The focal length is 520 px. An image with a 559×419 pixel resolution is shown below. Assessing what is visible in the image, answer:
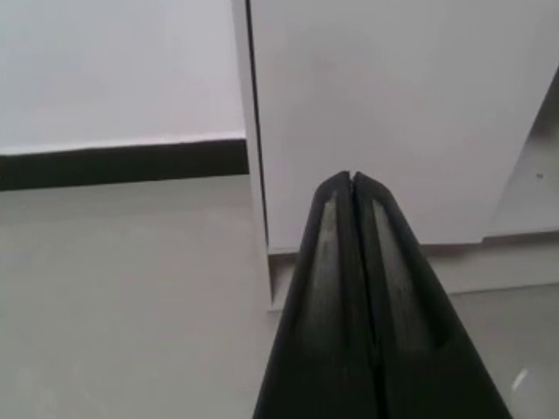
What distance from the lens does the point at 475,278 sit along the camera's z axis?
78.3 cm

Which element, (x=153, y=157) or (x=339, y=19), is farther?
(x=153, y=157)

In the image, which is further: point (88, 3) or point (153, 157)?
point (153, 157)

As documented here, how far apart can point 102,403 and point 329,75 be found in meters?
0.51

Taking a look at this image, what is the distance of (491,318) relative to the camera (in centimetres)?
75.9

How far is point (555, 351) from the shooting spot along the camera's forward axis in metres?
0.73

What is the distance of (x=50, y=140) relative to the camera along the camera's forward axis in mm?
827

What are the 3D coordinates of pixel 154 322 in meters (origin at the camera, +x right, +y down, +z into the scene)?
(-0.179, 0.163, 0.745)

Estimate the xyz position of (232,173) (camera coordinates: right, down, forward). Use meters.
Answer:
(-0.082, -0.062, 0.900)

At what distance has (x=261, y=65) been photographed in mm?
443

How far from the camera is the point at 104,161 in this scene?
85.6cm

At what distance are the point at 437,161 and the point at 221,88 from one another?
1.240 ft

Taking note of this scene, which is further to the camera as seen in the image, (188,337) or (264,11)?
(188,337)

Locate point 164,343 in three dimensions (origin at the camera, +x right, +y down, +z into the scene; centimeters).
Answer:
(-16.2, 18.8, 72.8)

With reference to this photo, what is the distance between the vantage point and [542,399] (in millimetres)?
692

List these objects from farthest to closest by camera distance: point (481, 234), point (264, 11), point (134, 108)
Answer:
point (134, 108) > point (481, 234) > point (264, 11)

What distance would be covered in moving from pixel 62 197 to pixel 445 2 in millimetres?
693

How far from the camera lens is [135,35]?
2.357 feet

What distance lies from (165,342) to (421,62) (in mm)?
509

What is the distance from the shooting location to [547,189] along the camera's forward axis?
2.331 ft

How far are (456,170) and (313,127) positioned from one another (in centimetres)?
17.7

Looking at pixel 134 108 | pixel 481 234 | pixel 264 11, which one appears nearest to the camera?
pixel 264 11

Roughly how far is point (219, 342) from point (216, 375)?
48 millimetres
